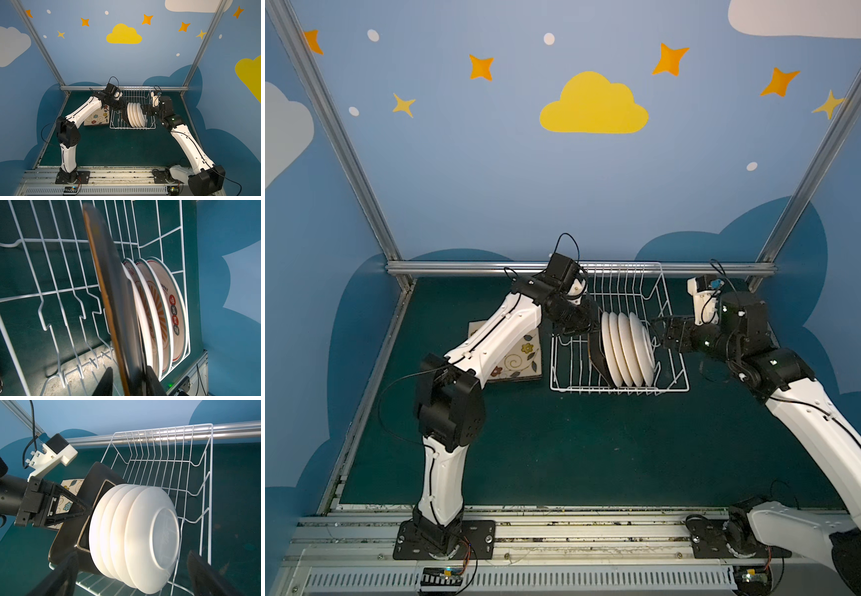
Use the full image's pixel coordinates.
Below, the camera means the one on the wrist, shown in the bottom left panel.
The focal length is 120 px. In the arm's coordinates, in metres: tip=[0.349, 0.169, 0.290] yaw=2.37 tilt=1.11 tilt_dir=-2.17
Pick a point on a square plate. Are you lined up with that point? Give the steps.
Square plate: pixel (70, 538)
Where the gripper would land if it went straight down: (159, 573)
Gap right in the image ≈ -0.137 m
Gap up in the image ≈ 0.045 m
Image right, in the arm's axes = (cos(yaw), sin(yaw)) = (cos(2.37), sin(2.37)) = (-0.717, 0.697)
Image up, in the arm's axes = (-sin(yaw), cos(yaw)) = (-0.697, -0.717)
Move = gap right * image right + gap up * image up = -0.137 * (-0.717, 0.697) + 0.045 * (-0.697, -0.717) = (0.067, -0.128) m
New position = tip + move = (0.349, 0.169) + (0.067, -0.128) = (0.416, 0.041) m
Length of the move = sqrt(0.067^2 + (-0.128)^2) = 0.144 m
Lined up (within 0.02 m)? 0.144 >= 0.02, so no
